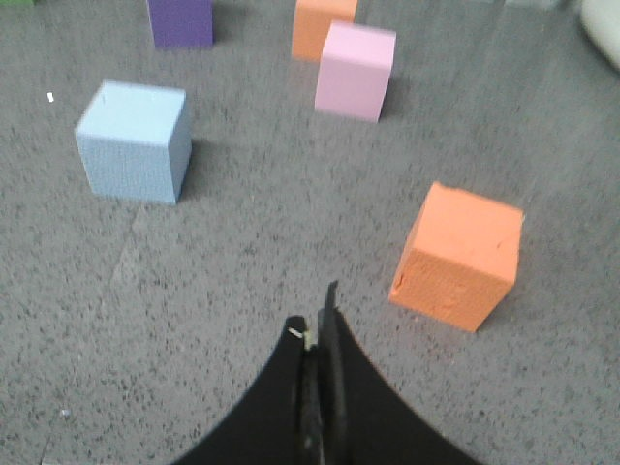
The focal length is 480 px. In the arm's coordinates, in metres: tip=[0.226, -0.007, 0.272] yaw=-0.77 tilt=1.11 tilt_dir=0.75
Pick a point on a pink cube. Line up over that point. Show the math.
Pink cube: at (358, 52)
Where the gripper would land: below the picture
Offset right in the picture: about 0.050 m
Offset up in the picture: about 0.334 m
Picture right, in the arm's axes = (cos(yaw), sin(yaw)) = (cos(-0.77), sin(-0.77)) = (0.718, -0.696)
Picture up, in the arm's axes = (-sin(yaw), cos(yaw)) = (0.696, 0.718)
Move = offset right * picture right + offset up * picture up = 0.050 * (0.718, -0.696) + 0.334 * (0.696, 0.718) = (0.268, 0.205) m
Target = tip + move = (0.226, -0.007) + (0.268, 0.205) = (0.494, 0.198) m
Length of the move = sqrt(0.268^2 + 0.205^2) = 0.337 m
Lined up before moving (within 0.02 m)? 0.337 >= 0.02, so no
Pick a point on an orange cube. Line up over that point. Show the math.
Orange cube: at (457, 266)
Where the gripper would land: below the picture
Offset right in the picture: about 0.092 m
Offset up in the picture: about 0.111 m
Picture right, in the arm's axes = (cos(yaw), sin(yaw)) = (cos(-0.77), sin(-0.77)) = (0.718, -0.696)
Picture up, in the arm's axes = (-sin(yaw), cos(yaw)) = (0.696, 0.718)
Move = offset right * picture right + offset up * picture up = 0.092 * (0.718, -0.696) + 0.111 * (0.696, 0.718) = (0.143, 0.016) m
Target = tip + move = (0.226, -0.007) + (0.143, 0.016) = (0.369, 0.009) m
Length of the move = sqrt(0.143^2 + 0.016^2) = 0.144 m
Lined up before moving (within 0.02 m)? 0.144 >= 0.02, so no
